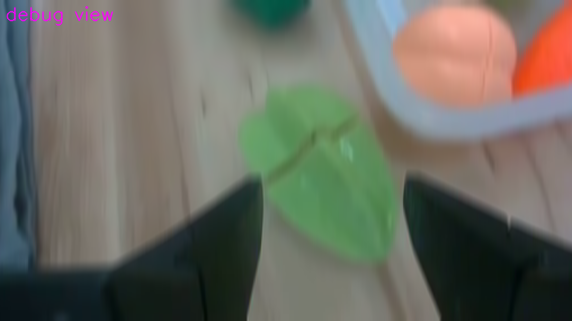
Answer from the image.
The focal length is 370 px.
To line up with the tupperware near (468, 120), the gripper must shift right.
